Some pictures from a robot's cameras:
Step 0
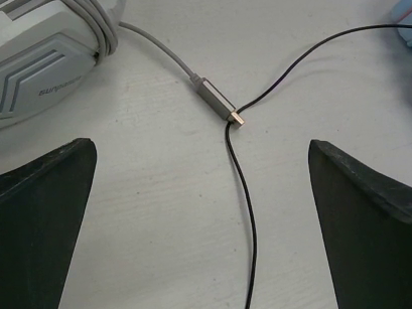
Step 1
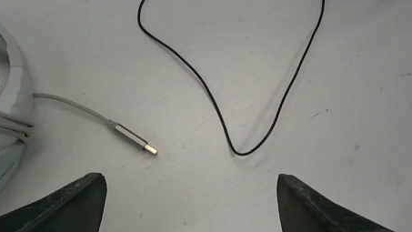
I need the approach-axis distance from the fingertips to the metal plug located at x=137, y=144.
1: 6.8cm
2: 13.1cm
2
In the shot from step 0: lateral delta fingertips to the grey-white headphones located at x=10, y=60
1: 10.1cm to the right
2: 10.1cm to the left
2
